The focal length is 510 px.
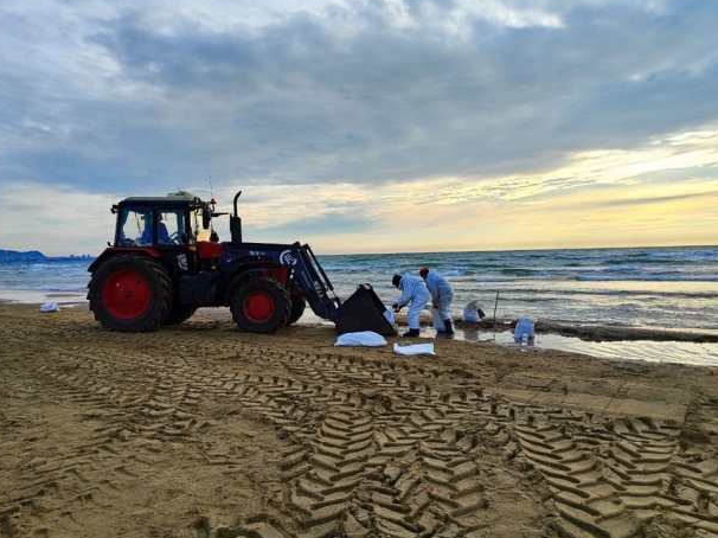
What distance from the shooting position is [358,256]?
3121 inches

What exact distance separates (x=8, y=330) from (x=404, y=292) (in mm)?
7625

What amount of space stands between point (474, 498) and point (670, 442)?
1.94 metres

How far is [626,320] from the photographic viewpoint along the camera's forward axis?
1121 centimetres

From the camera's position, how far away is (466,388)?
546 centimetres

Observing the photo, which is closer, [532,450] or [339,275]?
[532,450]

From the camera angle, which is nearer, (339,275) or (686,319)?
(686,319)

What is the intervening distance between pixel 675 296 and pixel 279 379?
14.1 m

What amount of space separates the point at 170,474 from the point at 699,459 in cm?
362

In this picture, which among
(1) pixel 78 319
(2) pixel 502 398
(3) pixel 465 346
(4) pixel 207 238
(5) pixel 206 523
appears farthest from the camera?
(1) pixel 78 319

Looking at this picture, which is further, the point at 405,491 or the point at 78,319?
the point at 78,319

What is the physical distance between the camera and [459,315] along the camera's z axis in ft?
40.5

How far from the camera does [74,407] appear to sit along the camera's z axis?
4.76 m

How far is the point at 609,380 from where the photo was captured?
591 centimetres

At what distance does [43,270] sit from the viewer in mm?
43785

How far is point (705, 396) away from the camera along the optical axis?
17.1 ft

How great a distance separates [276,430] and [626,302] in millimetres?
13048

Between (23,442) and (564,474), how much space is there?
3.88 m

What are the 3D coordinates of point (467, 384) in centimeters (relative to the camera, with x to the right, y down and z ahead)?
(120, 128, 564)

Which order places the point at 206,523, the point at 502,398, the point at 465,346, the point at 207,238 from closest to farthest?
the point at 206,523
the point at 502,398
the point at 465,346
the point at 207,238

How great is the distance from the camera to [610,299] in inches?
600

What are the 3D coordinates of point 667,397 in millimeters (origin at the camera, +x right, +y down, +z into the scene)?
(3113, 1298, 5144)

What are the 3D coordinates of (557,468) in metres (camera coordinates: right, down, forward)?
(1.32, 1.33, 3.40)
